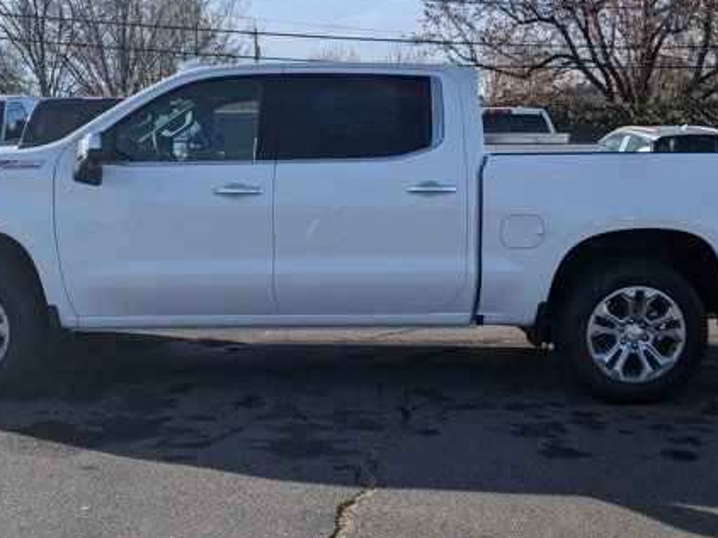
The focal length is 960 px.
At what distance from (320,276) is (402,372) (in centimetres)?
136

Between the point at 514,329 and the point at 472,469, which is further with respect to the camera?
the point at 514,329

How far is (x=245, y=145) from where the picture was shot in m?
5.78

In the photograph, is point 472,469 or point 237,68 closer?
point 472,469

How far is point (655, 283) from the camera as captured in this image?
577 cm

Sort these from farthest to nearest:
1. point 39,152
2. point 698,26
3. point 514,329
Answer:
1. point 698,26
2. point 514,329
3. point 39,152

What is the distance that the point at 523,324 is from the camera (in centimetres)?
590

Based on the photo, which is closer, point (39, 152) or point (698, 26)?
point (39, 152)

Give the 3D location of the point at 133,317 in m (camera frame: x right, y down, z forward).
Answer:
(-1.38, 0.30, 5.84)

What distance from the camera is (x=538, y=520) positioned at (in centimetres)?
425

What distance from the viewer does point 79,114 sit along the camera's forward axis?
11.4 meters

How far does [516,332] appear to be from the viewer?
8095 millimetres

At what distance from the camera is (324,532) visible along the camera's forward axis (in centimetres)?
411

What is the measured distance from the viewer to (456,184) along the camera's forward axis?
5.68 m

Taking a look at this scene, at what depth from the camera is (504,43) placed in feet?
86.2

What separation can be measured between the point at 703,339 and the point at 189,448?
10.1 feet

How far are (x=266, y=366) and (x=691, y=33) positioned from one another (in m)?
22.0

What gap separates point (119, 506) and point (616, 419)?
2.91m

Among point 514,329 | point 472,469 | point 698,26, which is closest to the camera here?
point 472,469

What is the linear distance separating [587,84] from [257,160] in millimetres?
23078

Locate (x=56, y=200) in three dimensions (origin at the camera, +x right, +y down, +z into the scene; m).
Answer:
(-1.80, -0.41, 5.67)

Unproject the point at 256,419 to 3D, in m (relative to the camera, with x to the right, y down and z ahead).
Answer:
(-0.60, 0.88, 5.63)

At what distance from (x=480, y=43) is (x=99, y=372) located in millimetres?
21698
